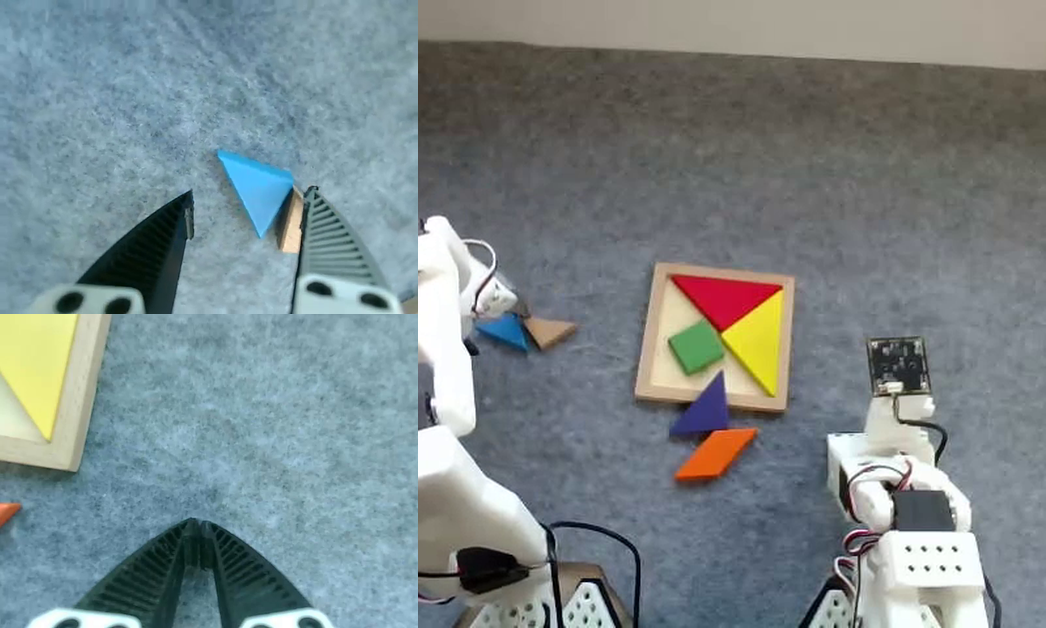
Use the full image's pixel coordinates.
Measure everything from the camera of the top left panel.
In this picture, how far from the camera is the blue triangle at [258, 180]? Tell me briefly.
From the viewpoint of this photo, the blue triangle at [258, 180] is 0.121 m away.
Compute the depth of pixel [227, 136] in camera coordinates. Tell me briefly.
Relative to the camera, pixel [227, 136] sits at a depth of 0.124 m.
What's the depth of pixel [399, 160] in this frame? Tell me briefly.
The distance between the lens and pixel [399, 160] is 0.128 m.
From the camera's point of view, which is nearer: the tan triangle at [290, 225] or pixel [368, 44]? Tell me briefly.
Comparing the tan triangle at [290, 225] with pixel [368, 44], the nearer to the camera is pixel [368, 44].
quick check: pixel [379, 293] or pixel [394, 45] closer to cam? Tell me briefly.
Depth-wise, of pixel [379, 293] and pixel [394, 45], the nearer is pixel [379, 293].
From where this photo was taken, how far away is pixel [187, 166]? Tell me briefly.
In this image, the depth of pixel [187, 166] is roughly 0.130 m.
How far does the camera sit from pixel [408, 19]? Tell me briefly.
The estimated depth of pixel [408, 19] from the camera is 0.106 m.
